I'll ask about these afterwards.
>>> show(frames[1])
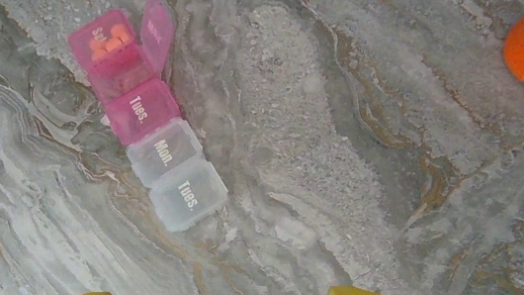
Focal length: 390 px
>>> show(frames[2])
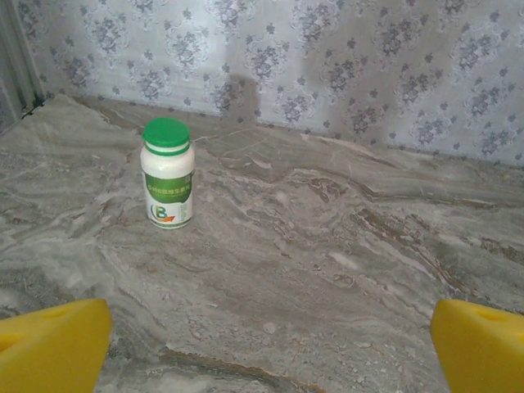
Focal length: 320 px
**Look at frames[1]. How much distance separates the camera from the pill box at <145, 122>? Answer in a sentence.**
In camera coordinates, the pill box at <145, 122> has a depth of 22.7 cm.

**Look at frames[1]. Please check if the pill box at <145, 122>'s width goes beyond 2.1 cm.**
Yes

